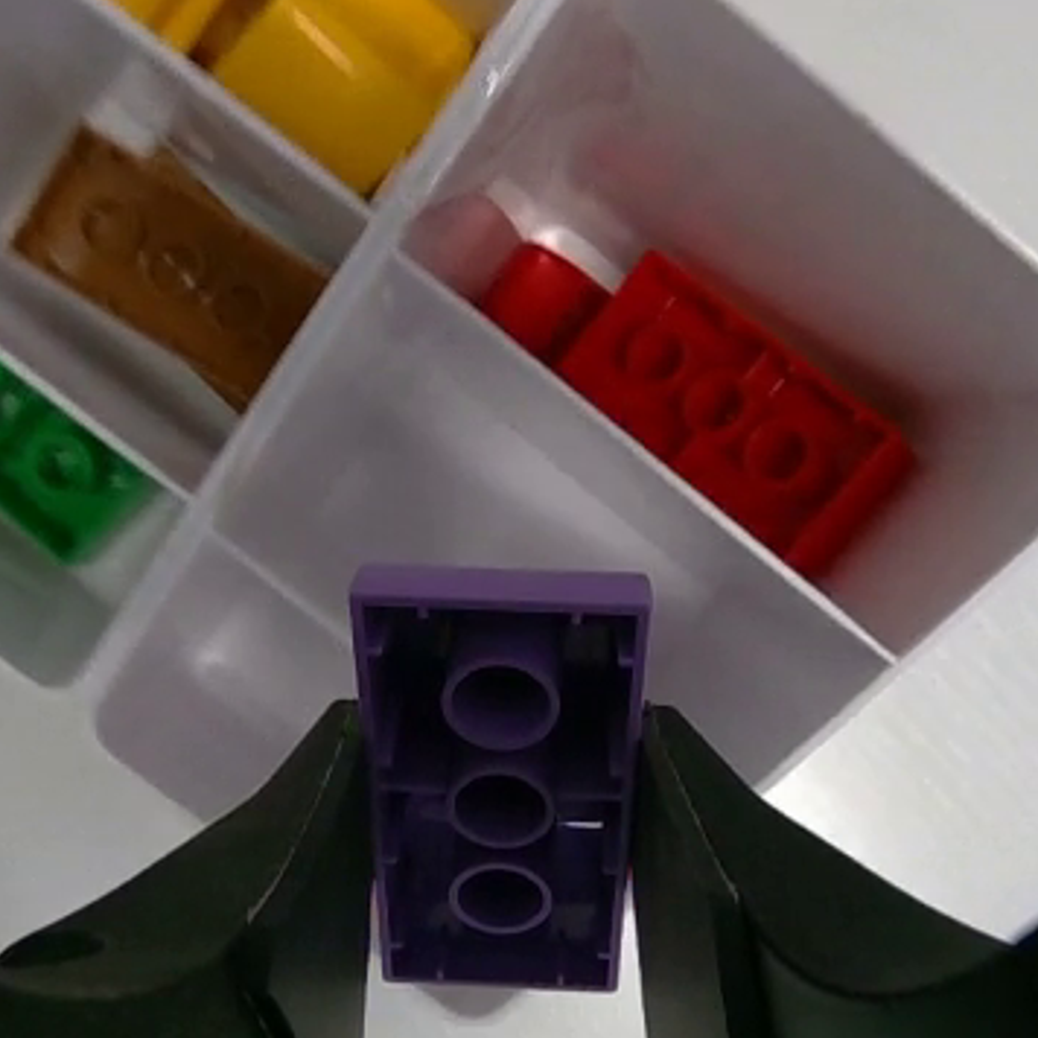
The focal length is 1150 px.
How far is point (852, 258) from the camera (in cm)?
17.4
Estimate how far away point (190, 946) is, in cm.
7.4
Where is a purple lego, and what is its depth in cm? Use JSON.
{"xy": [494, 672], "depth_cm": 12.9}
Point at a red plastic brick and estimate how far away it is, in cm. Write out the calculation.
Pixel: (733, 409)
Endpoints: (607, 304), (869, 518)
Span in pixels = √((869 − 607)² + (518 − 304)²) = 338 px
Physical span ≈ 6.8 cm
Depth = focal length × physical span ÷ span in pixels = 1150 × 6.8 ÷ 338 = 23.1 cm
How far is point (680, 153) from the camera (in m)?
0.185
